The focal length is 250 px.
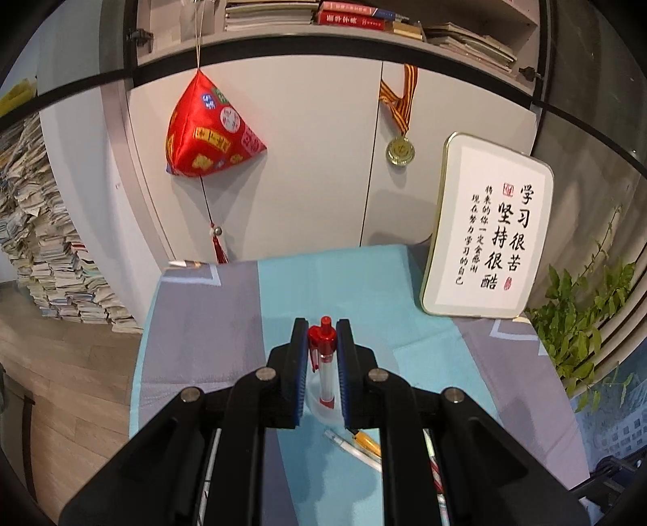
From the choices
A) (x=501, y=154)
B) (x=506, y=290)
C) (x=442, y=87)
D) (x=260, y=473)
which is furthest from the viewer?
(x=442, y=87)

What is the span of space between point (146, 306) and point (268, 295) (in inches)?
22.67

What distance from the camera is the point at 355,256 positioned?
1.314ft

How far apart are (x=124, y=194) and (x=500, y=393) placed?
2.424ft

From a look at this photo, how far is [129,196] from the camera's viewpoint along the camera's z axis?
39.8cm

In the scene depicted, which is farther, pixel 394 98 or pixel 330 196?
pixel 330 196

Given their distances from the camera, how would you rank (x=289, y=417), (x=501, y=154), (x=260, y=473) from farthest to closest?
(x=501, y=154)
(x=289, y=417)
(x=260, y=473)

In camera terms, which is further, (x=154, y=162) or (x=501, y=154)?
(x=154, y=162)

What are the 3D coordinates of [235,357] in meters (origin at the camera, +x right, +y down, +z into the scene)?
(-0.106, 0.110, 0.266)

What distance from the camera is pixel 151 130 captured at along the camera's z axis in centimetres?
36.3

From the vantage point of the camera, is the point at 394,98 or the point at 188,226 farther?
the point at 188,226

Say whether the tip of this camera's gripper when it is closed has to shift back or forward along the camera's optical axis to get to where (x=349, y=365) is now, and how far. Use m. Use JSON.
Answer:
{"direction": "back", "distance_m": 0.044}

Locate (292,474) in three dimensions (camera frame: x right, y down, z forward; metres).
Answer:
(-0.031, 0.203, 0.175)

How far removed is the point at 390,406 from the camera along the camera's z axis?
63 mm

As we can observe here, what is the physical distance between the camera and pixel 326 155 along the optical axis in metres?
0.489

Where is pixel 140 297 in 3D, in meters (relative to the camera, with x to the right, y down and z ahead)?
(-0.563, 0.101, 0.597)

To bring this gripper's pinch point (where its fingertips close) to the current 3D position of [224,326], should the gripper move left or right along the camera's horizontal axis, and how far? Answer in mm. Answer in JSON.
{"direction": "left", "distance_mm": 130}

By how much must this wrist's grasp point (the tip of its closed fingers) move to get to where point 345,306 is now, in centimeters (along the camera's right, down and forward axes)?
(2.7, 2.1, 19.8)

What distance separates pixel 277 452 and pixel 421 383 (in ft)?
0.575

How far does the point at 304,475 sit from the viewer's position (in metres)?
0.175

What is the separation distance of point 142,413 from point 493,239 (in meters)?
0.490

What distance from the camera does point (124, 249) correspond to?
0.476 metres

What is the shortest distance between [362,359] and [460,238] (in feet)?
0.831

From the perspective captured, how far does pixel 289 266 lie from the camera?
0.378 meters

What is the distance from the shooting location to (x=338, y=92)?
39.7 cm

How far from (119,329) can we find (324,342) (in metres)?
1.139

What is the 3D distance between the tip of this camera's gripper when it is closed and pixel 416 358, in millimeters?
197
